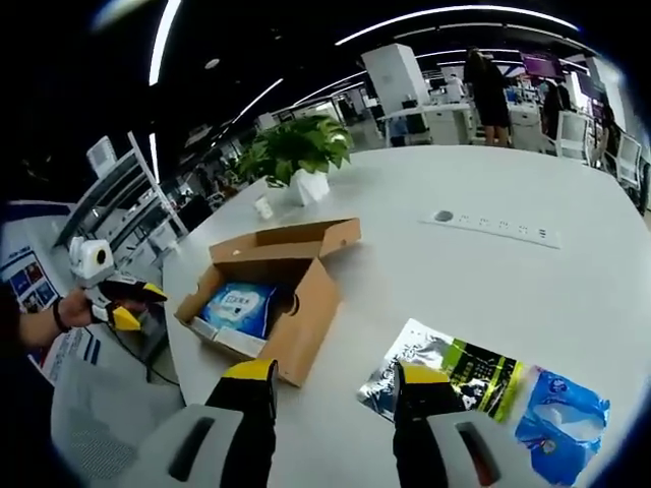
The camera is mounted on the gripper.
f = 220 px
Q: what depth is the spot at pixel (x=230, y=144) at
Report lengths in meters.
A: approx. 4.840 meters
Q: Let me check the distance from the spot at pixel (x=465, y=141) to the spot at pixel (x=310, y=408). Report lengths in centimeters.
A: approx. 347.4 centimeters
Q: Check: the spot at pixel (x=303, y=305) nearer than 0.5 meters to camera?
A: yes
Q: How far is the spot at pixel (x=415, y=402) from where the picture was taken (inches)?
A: approx. 2.5 inches
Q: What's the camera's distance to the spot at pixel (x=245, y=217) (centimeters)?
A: approx. 93.8 centimeters
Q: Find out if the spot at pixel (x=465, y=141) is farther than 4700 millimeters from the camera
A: no
